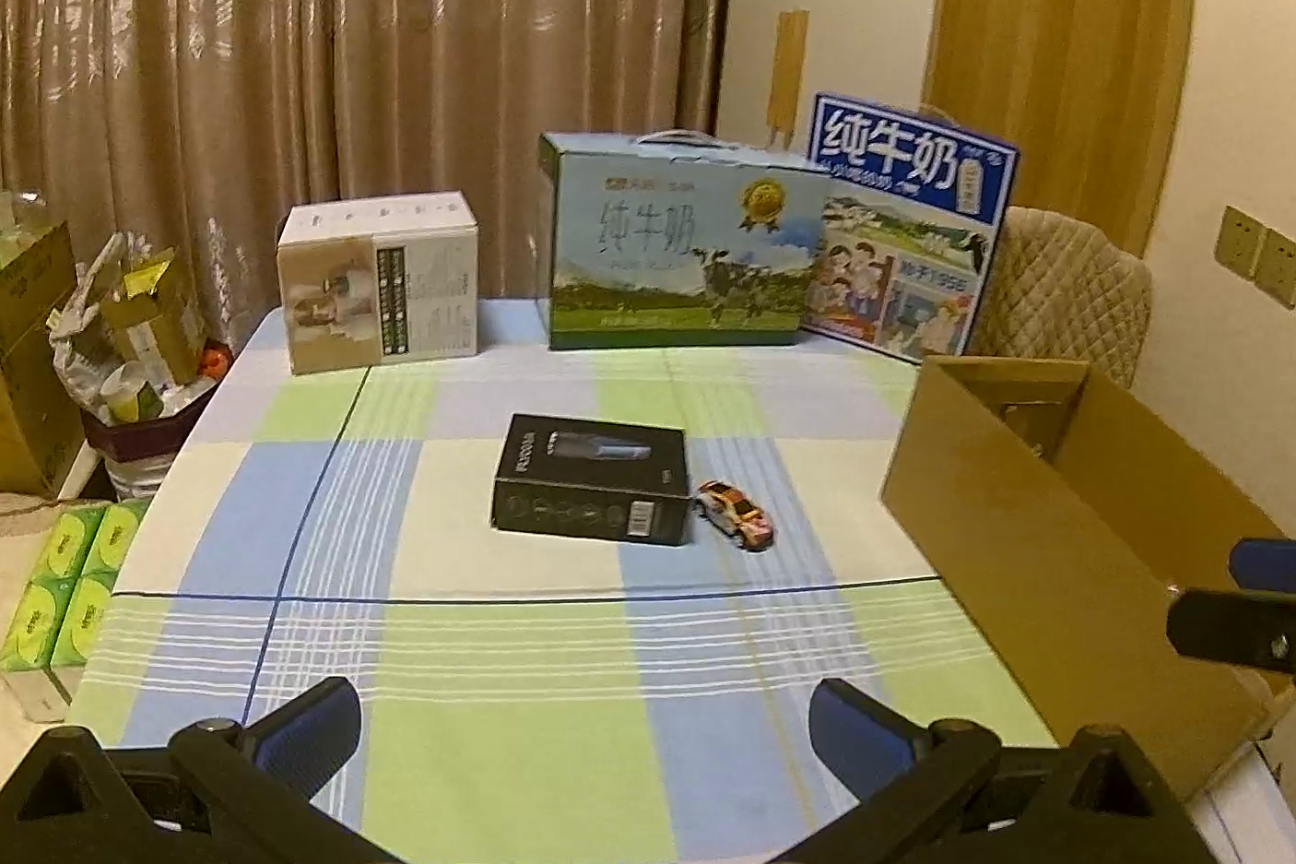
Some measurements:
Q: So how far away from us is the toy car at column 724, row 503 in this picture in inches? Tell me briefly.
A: Somewhere near 19 inches.
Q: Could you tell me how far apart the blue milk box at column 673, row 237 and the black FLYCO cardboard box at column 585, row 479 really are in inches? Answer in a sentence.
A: It comes to 12 inches.
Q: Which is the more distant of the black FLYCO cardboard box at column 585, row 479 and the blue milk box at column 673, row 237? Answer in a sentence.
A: The blue milk box is the farther one.
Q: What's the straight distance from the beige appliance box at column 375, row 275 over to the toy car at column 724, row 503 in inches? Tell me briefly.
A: About 14 inches, straight-line.
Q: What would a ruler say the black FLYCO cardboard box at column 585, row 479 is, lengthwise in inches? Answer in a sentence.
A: I make the black FLYCO cardboard box at column 585, row 479 about 5 inches.
